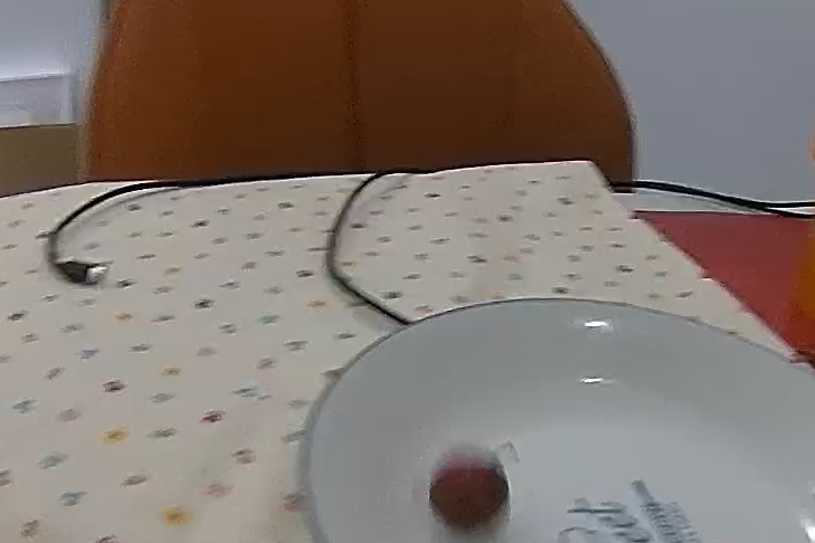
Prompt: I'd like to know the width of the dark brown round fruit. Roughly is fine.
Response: About 24 millimeters

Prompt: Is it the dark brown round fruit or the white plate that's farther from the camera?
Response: The white plate

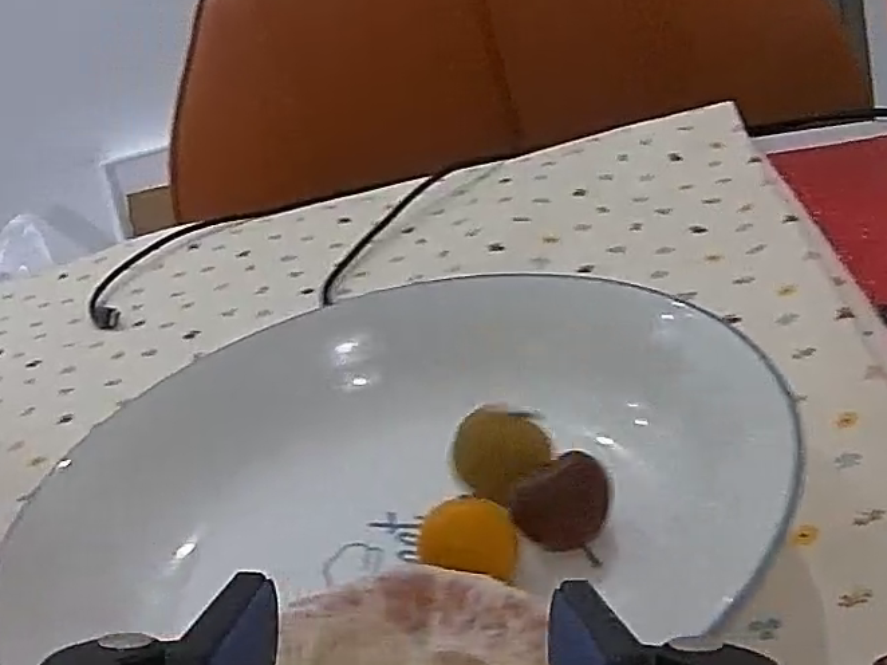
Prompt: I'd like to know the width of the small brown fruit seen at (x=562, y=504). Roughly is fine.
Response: About 25 millimeters

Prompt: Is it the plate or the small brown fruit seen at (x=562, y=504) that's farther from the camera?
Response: The plate

